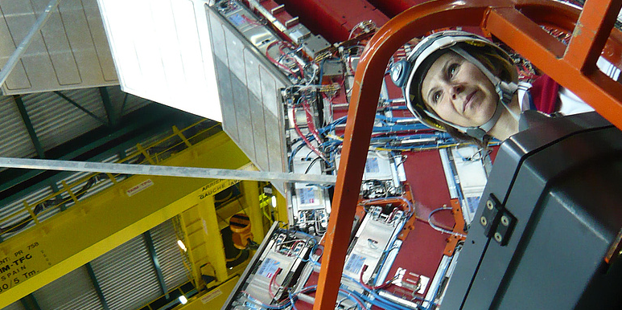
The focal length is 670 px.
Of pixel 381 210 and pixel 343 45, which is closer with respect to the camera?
pixel 381 210

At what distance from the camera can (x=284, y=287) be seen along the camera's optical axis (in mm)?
5965

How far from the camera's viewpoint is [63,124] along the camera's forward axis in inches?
544

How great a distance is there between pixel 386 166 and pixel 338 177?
131 inches

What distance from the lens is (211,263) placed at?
16333 mm

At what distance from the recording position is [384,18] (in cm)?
786

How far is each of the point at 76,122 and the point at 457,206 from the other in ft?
33.4

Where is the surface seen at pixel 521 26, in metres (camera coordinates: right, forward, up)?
(0.77, 2.48, 0.47)

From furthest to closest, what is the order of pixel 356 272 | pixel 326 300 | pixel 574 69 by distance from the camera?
pixel 356 272
pixel 326 300
pixel 574 69

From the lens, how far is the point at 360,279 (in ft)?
18.7

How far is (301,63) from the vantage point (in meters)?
7.35

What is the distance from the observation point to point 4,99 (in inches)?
499

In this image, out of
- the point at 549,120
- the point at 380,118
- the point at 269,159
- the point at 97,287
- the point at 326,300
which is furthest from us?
the point at 97,287

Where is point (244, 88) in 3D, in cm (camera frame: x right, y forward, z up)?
(-79, 793, 79)

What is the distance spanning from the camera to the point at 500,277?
262cm

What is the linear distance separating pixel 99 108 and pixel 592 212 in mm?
13093

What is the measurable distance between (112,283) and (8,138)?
4.38 metres

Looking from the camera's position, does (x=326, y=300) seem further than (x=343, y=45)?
No

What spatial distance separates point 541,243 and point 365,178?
4.10 m

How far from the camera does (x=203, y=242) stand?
628 inches

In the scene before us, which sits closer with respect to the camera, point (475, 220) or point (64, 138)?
point (475, 220)

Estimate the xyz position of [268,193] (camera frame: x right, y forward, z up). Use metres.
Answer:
(-0.63, 9.79, -0.56)

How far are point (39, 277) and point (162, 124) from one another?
4185mm
